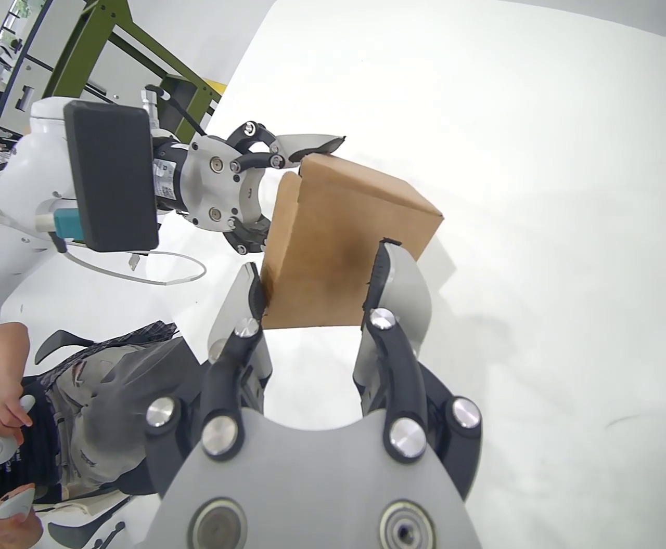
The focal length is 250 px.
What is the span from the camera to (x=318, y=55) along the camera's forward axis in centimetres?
34.3

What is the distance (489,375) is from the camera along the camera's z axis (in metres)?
0.207

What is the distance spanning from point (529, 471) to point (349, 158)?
1.148 ft

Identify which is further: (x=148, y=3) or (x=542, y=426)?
(x=148, y=3)

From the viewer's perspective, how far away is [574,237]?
7.32 inches

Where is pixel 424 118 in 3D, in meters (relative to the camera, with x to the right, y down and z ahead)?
(0.113, -0.160, 0.259)

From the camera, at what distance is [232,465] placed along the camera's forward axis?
0.052 meters

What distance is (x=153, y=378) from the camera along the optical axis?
1.729 feet

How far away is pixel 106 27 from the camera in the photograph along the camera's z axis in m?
0.556

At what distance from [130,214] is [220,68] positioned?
1.978m

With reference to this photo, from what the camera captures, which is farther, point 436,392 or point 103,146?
point 103,146

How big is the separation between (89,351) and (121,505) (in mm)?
461

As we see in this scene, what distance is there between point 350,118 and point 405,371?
1.053ft

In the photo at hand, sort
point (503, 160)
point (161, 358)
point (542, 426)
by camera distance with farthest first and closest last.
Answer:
point (161, 358)
point (503, 160)
point (542, 426)

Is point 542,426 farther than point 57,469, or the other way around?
point 57,469

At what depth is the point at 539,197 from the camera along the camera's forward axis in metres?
0.201

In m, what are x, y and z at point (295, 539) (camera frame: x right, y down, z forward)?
(-0.004, 0.049, 0.042)

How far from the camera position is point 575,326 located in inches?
7.08

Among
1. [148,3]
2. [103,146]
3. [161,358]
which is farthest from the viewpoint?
[148,3]

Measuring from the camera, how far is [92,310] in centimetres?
194.9

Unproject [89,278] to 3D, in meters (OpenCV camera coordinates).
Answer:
(-1.968, 0.097, 2.063)

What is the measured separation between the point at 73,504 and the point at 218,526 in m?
1.217

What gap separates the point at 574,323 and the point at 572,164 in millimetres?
132
